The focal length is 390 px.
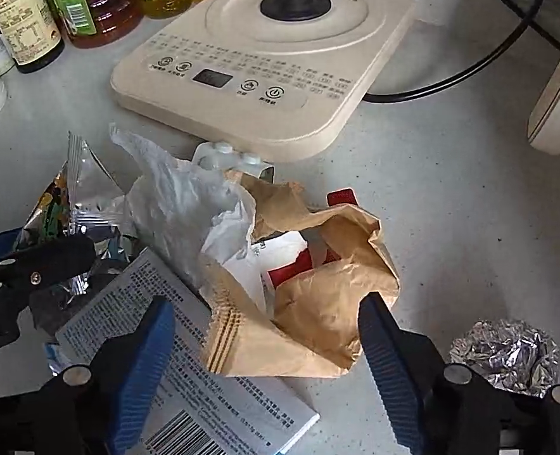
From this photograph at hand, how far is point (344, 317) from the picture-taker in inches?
5.70

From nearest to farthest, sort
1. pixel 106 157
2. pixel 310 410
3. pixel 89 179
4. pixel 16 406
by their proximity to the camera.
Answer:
1. pixel 16 406
2. pixel 310 410
3. pixel 89 179
4. pixel 106 157

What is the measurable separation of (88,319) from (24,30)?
29.9 centimetres

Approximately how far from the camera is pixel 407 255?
19.0 cm

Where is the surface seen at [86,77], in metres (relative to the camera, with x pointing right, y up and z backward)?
(-0.171, 0.130, -0.296)

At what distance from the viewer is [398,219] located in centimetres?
20.1

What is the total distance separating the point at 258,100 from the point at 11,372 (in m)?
0.210

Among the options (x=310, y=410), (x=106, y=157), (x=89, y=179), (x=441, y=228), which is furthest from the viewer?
(x=106, y=157)

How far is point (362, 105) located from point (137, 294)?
183mm

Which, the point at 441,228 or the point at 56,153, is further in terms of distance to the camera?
the point at 56,153

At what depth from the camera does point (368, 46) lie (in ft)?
0.781

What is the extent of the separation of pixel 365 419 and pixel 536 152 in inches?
7.84

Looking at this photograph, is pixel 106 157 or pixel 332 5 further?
pixel 332 5

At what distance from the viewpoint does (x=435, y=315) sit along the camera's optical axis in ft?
0.562

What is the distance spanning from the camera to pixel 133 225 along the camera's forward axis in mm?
175

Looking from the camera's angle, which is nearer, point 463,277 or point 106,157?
point 463,277

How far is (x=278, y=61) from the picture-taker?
23.5 cm

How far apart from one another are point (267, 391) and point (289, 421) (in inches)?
0.57

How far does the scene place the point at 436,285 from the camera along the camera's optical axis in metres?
0.180

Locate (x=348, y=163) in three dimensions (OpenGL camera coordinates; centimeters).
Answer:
(4.0, 3.7, -22.3)

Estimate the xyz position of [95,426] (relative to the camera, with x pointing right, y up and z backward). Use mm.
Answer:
(-36, -40, -64)

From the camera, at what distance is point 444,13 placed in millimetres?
287

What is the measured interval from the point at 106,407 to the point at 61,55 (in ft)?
1.259
